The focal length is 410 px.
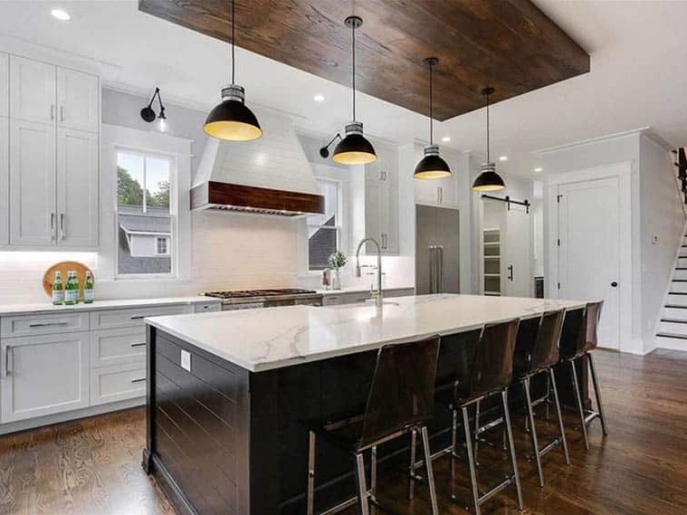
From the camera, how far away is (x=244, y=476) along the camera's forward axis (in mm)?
1522

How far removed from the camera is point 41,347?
317cm

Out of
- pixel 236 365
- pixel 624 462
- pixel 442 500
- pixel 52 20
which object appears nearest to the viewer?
pixel 236 365

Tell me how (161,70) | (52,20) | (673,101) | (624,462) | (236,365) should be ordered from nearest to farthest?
(236,365)
(624,462)
(52,20)
(161,70)
(673,101)

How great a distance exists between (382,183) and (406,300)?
2728mm

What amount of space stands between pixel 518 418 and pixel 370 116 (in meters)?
3.62

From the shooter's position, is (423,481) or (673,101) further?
(673,101)

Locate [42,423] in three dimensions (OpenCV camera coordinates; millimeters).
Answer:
(-2383, 1314, 3264)

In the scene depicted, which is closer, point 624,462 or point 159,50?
point 624,462

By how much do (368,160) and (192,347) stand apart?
5.74 feet

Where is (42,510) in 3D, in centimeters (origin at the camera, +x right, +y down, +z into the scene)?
(-156, 131, 214)

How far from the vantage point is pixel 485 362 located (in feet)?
6.66

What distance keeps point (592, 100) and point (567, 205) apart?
6.88ft

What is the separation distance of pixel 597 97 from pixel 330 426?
4469 mm

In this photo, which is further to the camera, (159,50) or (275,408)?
(159,50)

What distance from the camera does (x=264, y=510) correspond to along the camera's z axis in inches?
59.8

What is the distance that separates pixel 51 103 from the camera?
3411 mm

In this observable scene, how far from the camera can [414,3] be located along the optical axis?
2.45 m

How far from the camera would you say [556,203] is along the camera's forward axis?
20.6ft

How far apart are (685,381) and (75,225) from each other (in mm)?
6134

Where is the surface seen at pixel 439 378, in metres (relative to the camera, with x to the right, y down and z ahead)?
(0.57, 0.72, 2.40)

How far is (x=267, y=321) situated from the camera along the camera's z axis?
234cm

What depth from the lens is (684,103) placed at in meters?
4.48
